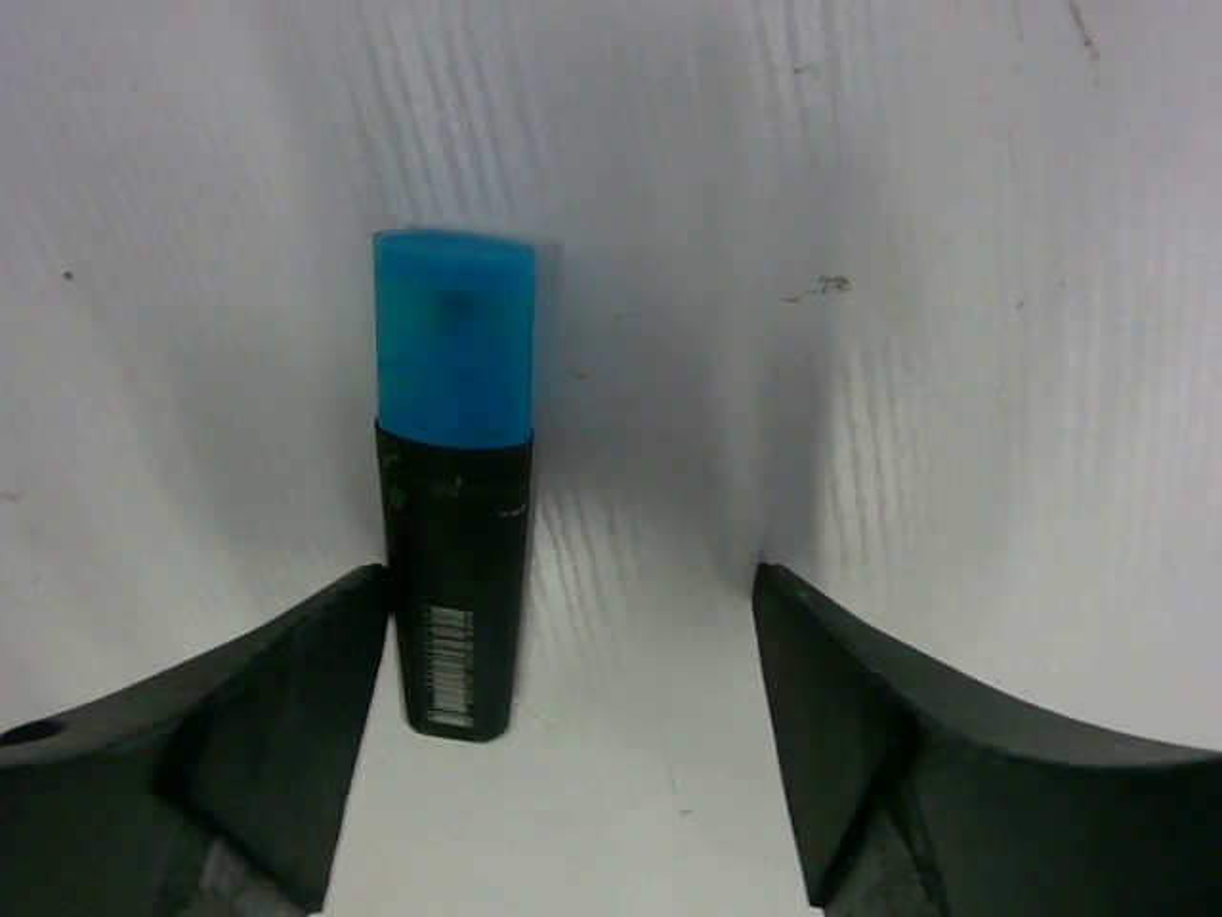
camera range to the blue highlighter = 0.12 metres.
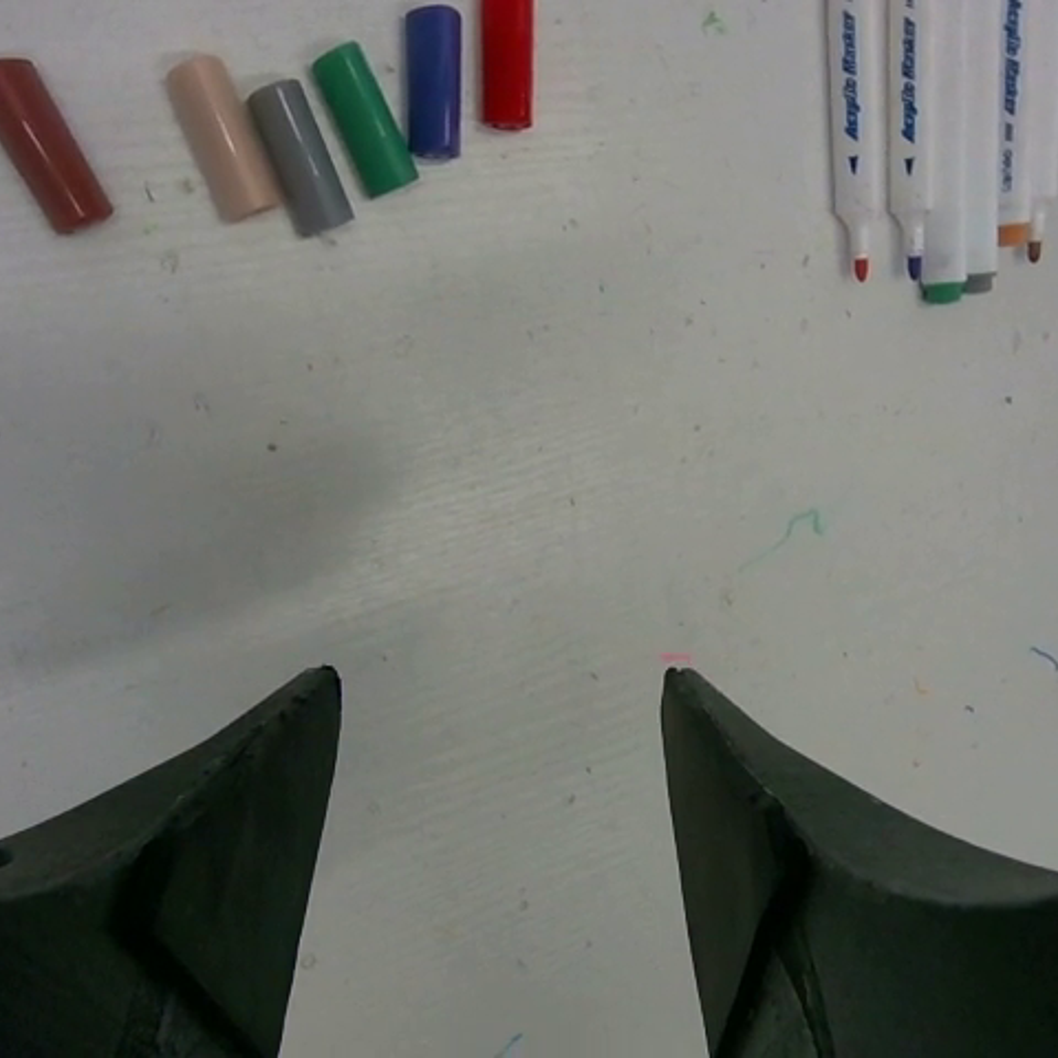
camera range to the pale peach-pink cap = 0.17 metres.
